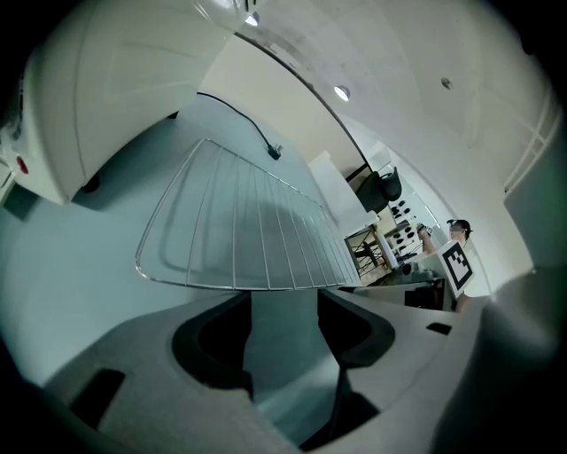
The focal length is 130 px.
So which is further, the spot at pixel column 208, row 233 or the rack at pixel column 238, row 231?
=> rack at pixel column 238, row 231
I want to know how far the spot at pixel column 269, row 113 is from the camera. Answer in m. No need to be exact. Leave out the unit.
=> 0.48
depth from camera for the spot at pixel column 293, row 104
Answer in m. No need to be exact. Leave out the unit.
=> 0.46
